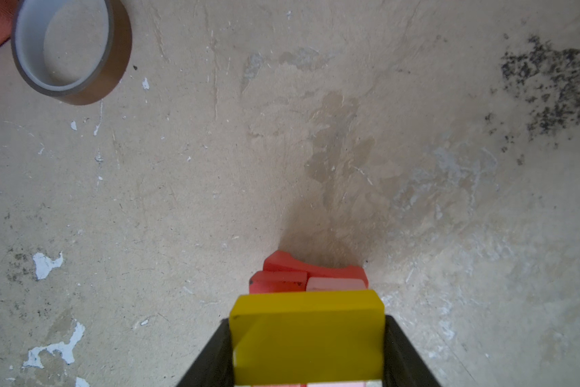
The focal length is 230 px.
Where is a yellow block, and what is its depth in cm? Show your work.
Pixel: (302, 336)
Edge pixels: (231, 341), (384, 333)
Span in pixels = √((384 - 231)² + (341 - 333)²) = 153 px
Real span ≈ 4.8 cm
Depth = focal length · real span / span in pixels = 230 · 4.8 / 153 = 7.2 cm
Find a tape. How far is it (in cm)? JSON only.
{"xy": [36, 12], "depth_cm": 18.2}
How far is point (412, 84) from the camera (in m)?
0.150
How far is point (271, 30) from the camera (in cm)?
16.4
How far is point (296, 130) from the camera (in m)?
0.161
